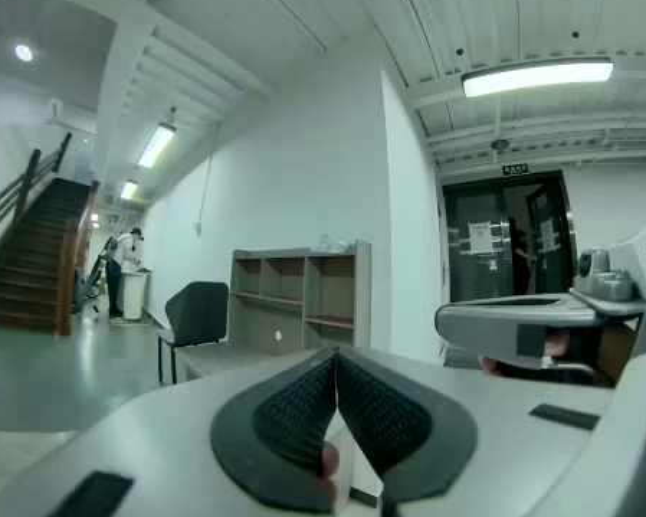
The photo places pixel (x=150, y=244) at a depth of 336.7 cm.
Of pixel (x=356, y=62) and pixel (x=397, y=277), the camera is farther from pixel (x=356, y=62).
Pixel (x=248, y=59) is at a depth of 127.0 cm.
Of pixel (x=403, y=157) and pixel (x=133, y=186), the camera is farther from pixel (x=133, y=186).
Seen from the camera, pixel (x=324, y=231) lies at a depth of 107.2 cm.
